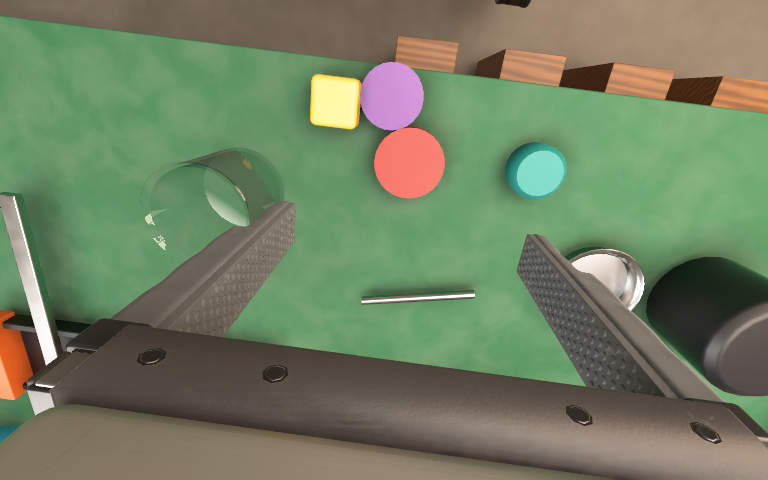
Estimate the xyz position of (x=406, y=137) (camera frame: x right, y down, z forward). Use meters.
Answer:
(0.022, -0.099, 0.354)

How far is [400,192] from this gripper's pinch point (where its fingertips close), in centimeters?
17.4

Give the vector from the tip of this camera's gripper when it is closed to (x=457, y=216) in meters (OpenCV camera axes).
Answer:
(0.067, -0.024, 0.192)

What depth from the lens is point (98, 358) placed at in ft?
0.225

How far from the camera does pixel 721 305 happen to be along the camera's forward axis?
337 millimetres

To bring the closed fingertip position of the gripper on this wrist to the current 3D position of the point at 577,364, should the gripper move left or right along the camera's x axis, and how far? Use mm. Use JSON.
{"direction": "right", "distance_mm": 58}

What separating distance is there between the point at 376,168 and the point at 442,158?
6.6cm

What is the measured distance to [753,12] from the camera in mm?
908

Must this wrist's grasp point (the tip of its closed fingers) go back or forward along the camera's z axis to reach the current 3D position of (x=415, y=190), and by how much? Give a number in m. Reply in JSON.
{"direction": "forward", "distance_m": 0.165}

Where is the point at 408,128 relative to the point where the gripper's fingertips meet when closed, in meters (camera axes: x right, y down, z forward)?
(0.010, -0.106, 0.143)

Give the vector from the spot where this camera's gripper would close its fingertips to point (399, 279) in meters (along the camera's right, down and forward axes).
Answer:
(0.005, 0.048, 0.224)

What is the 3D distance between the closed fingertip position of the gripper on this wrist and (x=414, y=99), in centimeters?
18.9

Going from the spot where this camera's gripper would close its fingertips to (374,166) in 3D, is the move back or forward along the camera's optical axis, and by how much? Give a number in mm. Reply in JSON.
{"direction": "forward", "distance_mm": 177}

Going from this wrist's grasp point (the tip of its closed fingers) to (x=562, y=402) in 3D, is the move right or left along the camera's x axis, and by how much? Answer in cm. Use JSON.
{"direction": "right", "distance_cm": 2.2}

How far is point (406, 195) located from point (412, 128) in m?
0.066

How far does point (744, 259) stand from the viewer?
399mm

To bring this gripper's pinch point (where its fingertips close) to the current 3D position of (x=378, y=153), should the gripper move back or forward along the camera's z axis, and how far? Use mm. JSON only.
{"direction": "forward", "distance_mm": 154}

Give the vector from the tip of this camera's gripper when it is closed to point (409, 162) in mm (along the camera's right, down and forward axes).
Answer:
(12, -76, 155)

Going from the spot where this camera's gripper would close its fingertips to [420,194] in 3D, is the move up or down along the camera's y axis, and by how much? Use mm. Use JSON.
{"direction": "up", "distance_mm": 45}

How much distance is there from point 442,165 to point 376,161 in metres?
0.066
